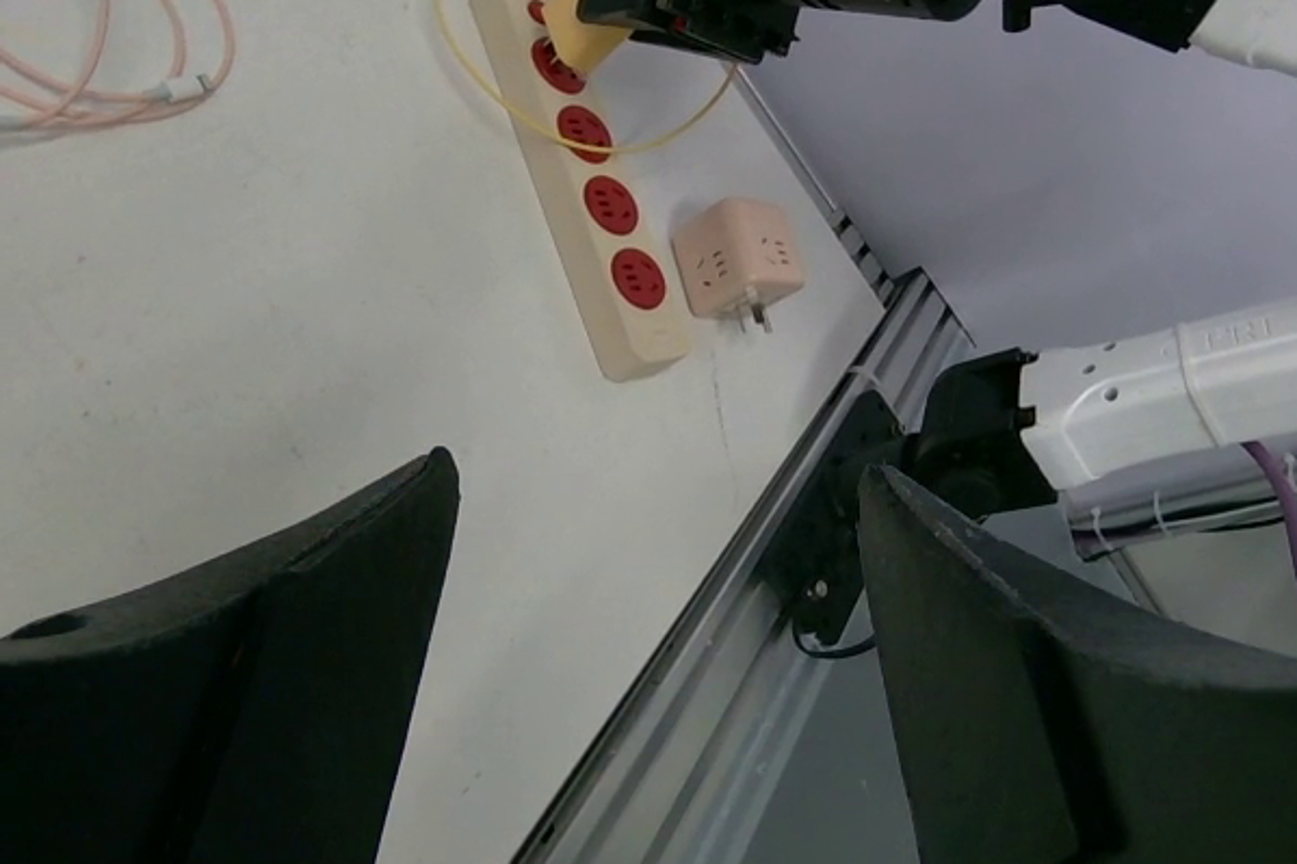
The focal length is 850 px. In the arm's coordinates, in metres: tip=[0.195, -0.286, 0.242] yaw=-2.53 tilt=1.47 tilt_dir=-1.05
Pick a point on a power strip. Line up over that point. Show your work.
Power strip: at (633, 312)
Where the gripper would land: (241, 677)
Offset right in the image ~ 0.136 m
Offset up in the image ~ 0.205 m
Image right, in the arm's axes = (cos(yaw), sin(yaw)) = (cos(-2.53), sin(-2.53)) = (-0.819, -0.574)
Image up, in the arm's axes = (-sin(yaw), cos(yaw)) = (0.574, -0.819)
Move = offset right * image right + offset up * image up = 0.136 * (-0.819, -0.574) + 0.205 * (0.574, -0.819) = (0.006, -0.246) m
Goal = tip + move = (0.195, -0.286) + (0.006, -0.246) = (0.201, -0.532) m
Distance to move = sqrt(0.006**2 + (-0.246)**2) = 0.246 m
Already lined up (within 0.02 m)? 0.246 >= 0.02, so no
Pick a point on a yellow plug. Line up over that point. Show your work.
Yellow plug: at (585, 46)
Where the gripper would land: (241, 677)
Offset right in the image ~ 0.063 m
Offset up in the image ~ 0.326 m
Image right, in the arm's axes = (cos(yaw), sin(yaw)) = (cos(-2.53), sin(-2.53)) = (-0.819, -0.574)
Image up, in the arm's axes = (-sin(yaw), cos(yaw)) = (0.574, -0.819)
Move = offset right * image right + offset up * image up = 0.063 * (-0.819, -0.574) + 0.326 * (0.574, -0.819) = (0.136, -0.303) m
Goal = tip + move = (0.195, -0.286) + (0.136, -0.303) = (0.331, -0.589) m
Distance to move = sqrt(0.136**2 + (-0.303)**2) = 0.332 m
Already lined up (within 0.02 m)? 0.332 >= 0.02, so no
